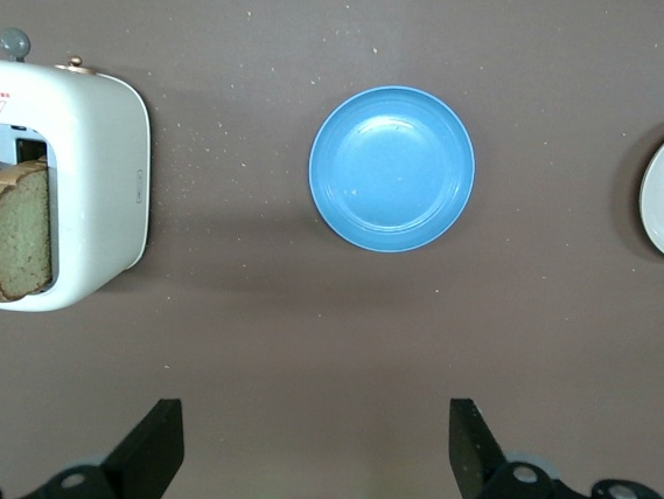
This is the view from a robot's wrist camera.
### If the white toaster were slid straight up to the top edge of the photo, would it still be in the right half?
no

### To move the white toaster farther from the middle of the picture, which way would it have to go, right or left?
left

